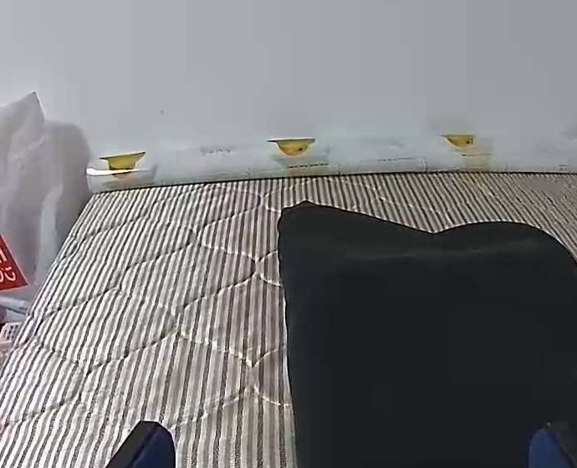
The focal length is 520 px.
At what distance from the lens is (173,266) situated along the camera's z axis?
54.3 centimetres

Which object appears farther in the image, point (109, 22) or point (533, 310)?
point (109, 22)

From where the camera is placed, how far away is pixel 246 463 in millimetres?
324

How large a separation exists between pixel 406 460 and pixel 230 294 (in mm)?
277

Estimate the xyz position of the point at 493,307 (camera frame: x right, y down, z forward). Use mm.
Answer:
(148, 52, 349)

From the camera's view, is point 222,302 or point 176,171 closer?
point 222,302

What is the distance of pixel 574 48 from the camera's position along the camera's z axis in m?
0.673

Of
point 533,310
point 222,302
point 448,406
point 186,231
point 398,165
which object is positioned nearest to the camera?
point 448,406

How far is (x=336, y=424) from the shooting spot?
27.2 centimetres

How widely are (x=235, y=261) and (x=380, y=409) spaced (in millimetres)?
290

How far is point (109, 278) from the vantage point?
0.531 metres

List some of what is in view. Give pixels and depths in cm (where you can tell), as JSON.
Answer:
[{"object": "black folded cloth", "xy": [467, 368]}, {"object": "white plastic bag", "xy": [12, 210], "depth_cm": 64.5}, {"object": "striped mattress", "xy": [191, 343], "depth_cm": 43.5}]

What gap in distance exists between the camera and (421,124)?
735 millimetres

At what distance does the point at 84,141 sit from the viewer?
0.732 m

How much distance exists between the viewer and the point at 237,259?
54.2cm

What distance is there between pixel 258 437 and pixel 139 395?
0.108 metres

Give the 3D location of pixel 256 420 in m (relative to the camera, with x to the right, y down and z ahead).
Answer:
(-0.025, 0.135, 0.357)

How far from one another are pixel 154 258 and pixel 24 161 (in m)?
0.271
